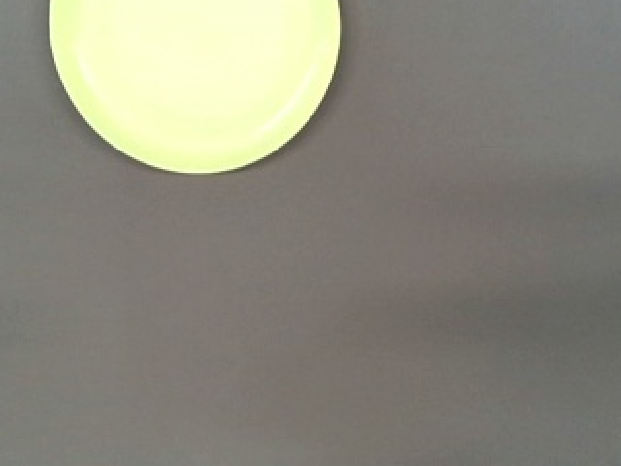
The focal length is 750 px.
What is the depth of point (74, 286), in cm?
53.7
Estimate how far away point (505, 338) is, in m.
0.541
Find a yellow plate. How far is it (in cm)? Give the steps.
Position in the image: (193, 14)
Edge pixels: (51, 24), (338, 24)
Span in the image = 338 - 51 = 287 px
Actual span ~ 18.5 cm
Distance from the camera = focal length * actual span / span in the image = 750 * 18.5 / 287 = 48.3 cm
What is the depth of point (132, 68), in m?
0.498
